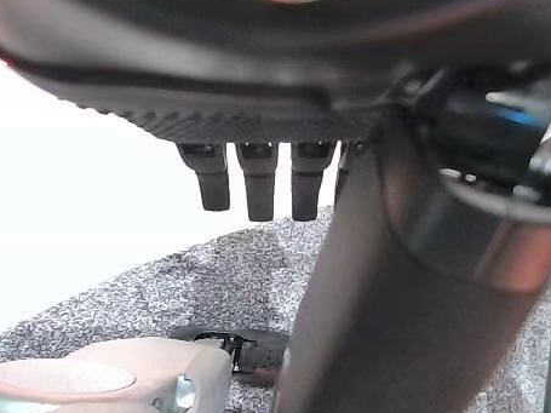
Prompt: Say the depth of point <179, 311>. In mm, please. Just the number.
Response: 467

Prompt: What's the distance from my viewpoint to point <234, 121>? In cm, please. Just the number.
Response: 7.1

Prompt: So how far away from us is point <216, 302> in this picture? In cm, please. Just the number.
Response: 47.6

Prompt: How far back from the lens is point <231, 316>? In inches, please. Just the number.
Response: 18.6

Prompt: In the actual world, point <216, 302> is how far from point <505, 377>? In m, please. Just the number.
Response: 0.419

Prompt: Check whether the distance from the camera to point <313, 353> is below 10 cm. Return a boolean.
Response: True

